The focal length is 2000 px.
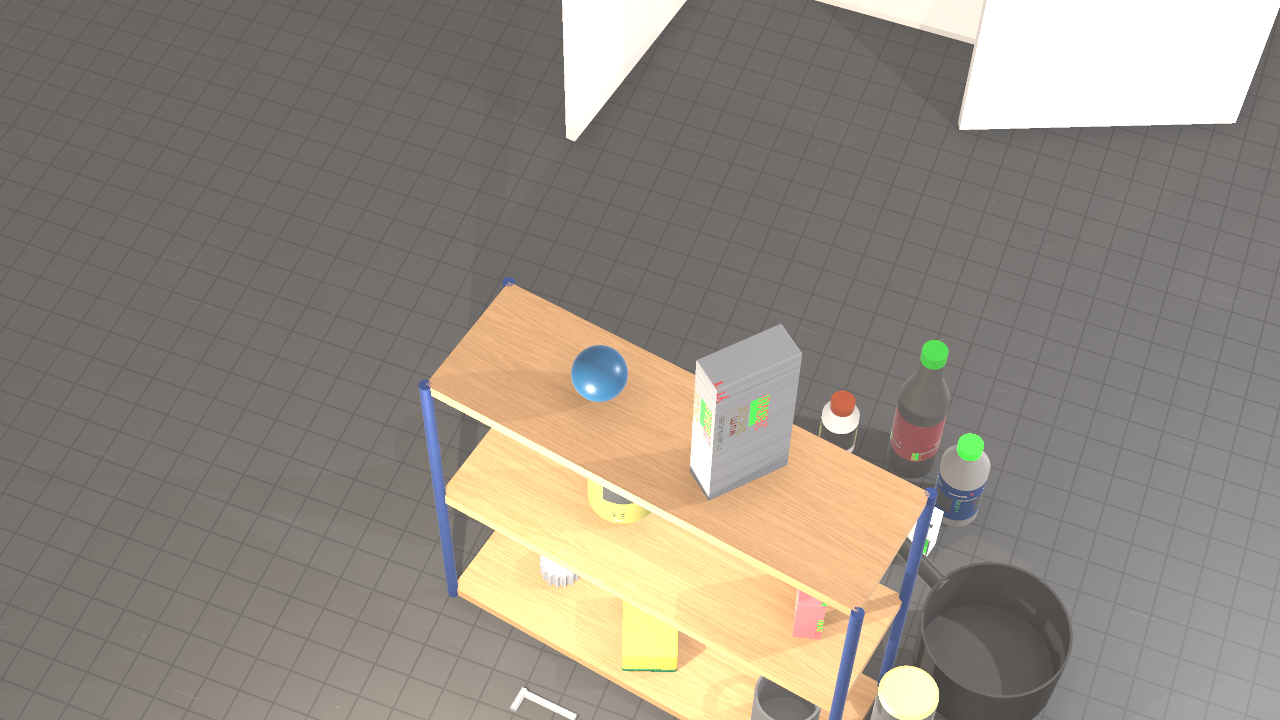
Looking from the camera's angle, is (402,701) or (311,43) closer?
(402,701)

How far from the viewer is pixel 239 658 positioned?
2311 millimetres

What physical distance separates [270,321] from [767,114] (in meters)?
0.752

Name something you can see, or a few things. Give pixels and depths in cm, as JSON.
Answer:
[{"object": "pot", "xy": [990, 639], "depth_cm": 233.1}]

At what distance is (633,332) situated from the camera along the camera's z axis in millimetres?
2584

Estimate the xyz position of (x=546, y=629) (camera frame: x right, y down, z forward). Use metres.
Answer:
(-0.109, 0.313, 2.321)

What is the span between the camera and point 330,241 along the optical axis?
8.741 ft

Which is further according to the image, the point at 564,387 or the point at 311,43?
the point at 311,43

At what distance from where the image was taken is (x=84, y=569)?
2376mm

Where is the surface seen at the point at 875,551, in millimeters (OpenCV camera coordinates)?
(224, 182, 1902)

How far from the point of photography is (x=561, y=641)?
231.3 centimetres

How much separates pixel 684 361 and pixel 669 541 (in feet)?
1.491

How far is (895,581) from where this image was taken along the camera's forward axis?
237.9 cm

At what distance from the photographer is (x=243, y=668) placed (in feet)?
7.559

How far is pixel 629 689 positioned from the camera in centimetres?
228.9

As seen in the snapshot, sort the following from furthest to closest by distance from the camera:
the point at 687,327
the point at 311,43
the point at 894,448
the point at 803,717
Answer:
the point at 311,43
the point at 687,327
the point at 894,448
the point at 803,717

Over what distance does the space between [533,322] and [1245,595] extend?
3.096 feet

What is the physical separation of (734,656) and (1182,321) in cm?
88.2
